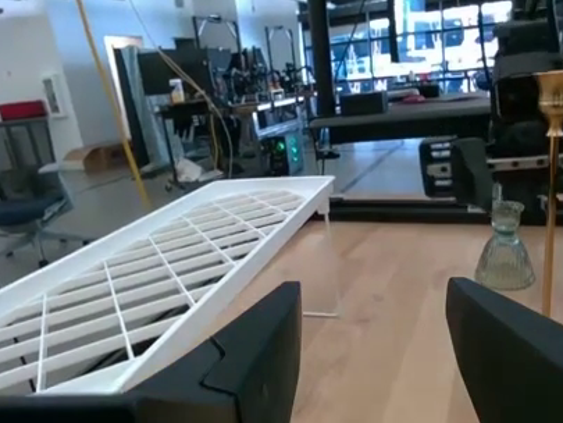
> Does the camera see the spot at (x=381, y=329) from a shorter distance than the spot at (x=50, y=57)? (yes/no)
Yes.
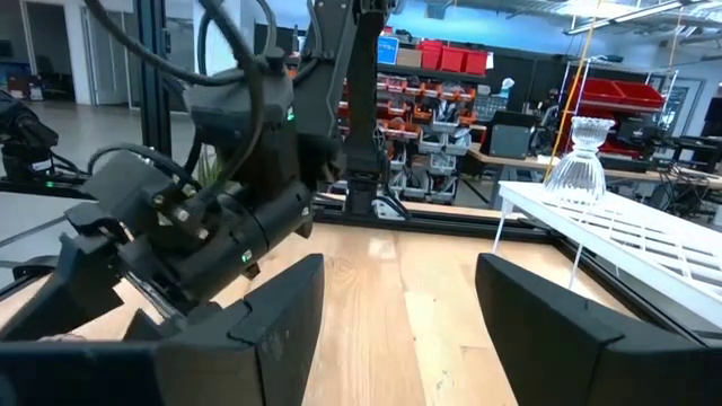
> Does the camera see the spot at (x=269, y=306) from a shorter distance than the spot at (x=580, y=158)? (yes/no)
Yes.
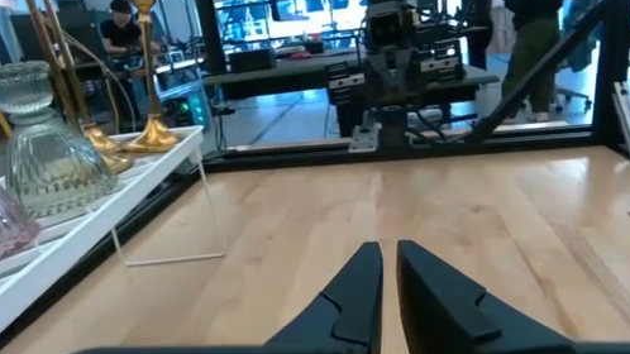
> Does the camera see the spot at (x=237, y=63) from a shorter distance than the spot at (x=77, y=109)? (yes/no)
No.
